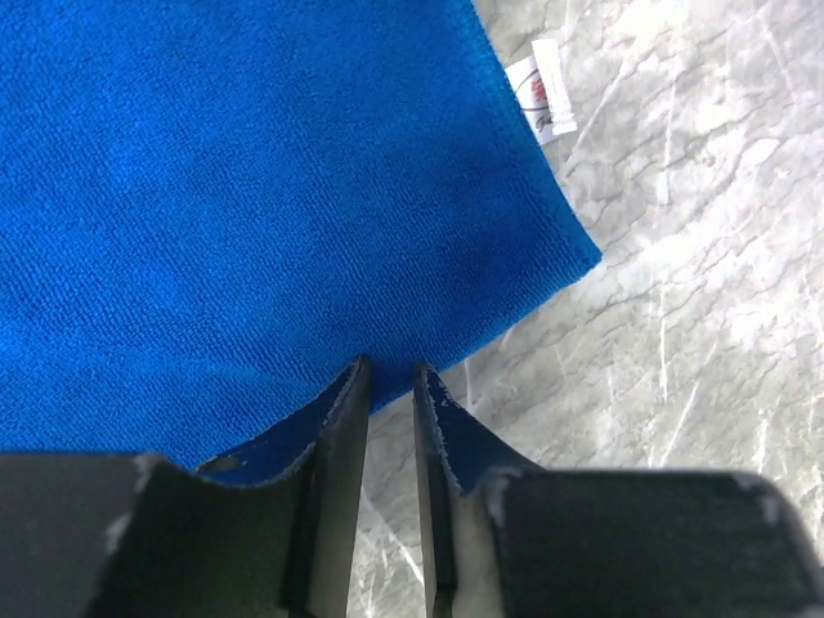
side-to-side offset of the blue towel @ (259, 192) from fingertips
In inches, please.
From here, 1.3 in left.
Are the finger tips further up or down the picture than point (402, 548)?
In the picture, the finger tips appear further up.
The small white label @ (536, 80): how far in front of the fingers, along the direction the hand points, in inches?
About 2.8 in, forward only.
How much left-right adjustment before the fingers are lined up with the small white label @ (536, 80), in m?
Should be 0.044 m right.
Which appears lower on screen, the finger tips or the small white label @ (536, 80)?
The finger tips are lower in the frame.
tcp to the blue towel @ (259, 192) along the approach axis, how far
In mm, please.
About 26 mm along the axis.
